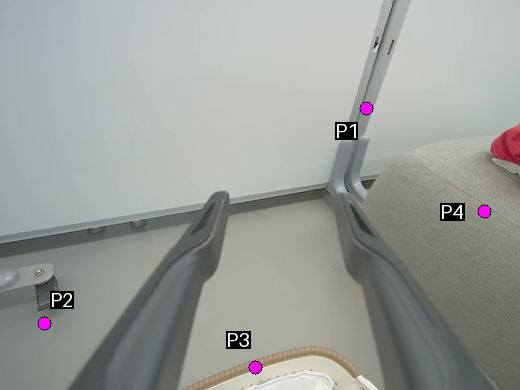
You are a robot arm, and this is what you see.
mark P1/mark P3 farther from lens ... mark P1
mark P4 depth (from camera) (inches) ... 14.8
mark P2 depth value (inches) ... 19.6
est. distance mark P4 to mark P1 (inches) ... 17.1
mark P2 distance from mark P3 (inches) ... 16.7
